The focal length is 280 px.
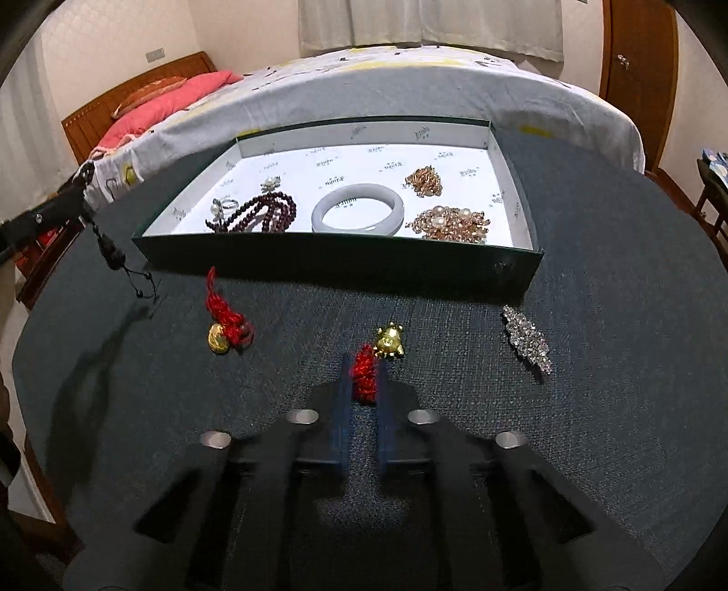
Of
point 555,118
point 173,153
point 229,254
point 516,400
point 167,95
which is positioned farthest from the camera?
point 167,95

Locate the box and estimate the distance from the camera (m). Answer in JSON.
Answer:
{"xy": [337, 259], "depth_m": 0.158}

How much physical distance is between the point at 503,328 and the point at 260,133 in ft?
1.175

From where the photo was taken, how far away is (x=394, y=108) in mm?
420

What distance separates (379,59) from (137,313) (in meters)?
0.778

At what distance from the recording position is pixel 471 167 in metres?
0.240

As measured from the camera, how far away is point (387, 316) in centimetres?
15.3

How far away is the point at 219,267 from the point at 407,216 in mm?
148

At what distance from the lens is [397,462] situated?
2.56 inches

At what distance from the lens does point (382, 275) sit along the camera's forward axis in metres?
0.161

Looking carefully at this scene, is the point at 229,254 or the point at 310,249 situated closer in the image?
the point at 310,249

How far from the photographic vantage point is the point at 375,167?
0.842 feet

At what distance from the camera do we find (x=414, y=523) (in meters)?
0.086

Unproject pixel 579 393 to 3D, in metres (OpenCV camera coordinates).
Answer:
(0.111, 0.052, 0.106)

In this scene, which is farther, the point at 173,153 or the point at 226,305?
the point at 173,153

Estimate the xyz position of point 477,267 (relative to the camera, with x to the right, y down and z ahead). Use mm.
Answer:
(59, -13, 138)

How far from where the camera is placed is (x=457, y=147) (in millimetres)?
269

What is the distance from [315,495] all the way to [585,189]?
35.4 centimetres

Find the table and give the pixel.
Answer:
(614, 273)
